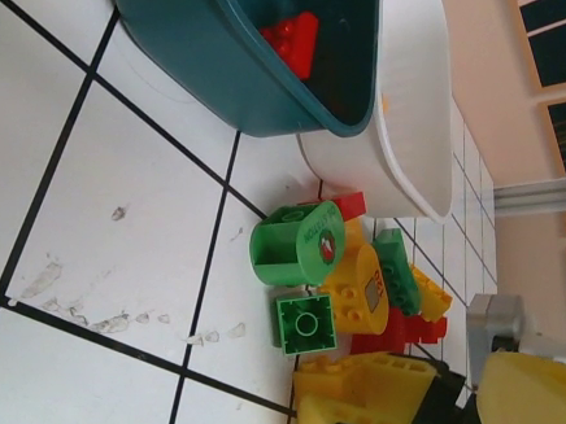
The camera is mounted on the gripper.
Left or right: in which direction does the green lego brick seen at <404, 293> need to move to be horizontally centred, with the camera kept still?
left

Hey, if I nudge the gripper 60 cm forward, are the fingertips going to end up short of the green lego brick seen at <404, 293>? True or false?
false

